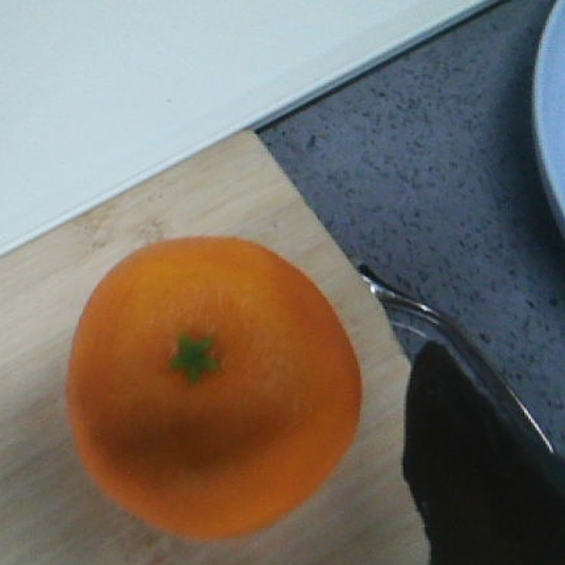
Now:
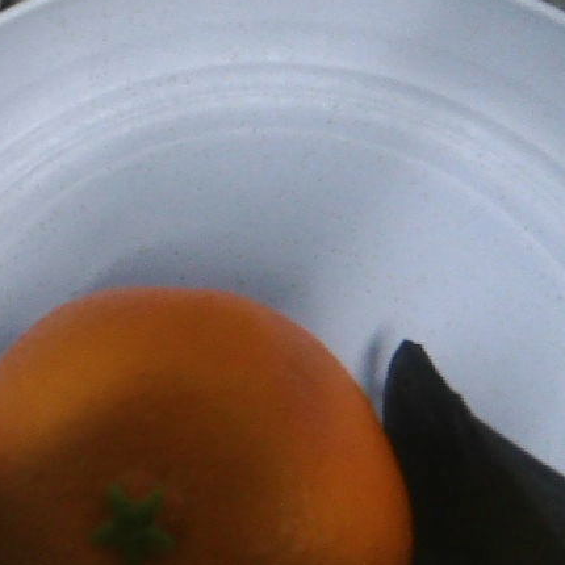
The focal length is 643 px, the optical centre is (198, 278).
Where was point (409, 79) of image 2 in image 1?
out of view
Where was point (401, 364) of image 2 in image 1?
on the gripper
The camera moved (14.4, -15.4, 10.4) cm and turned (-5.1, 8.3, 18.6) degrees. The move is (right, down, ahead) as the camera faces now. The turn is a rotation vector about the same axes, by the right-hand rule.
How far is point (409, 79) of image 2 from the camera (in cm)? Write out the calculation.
In image 1: out of view, so can't triangulate
Depth by eye ≈ 15.5 cm
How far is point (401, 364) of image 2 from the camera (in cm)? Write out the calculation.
In image 1: it moves with the camera, so can't triangulate
Depth by eye ≈ 11.1 cm
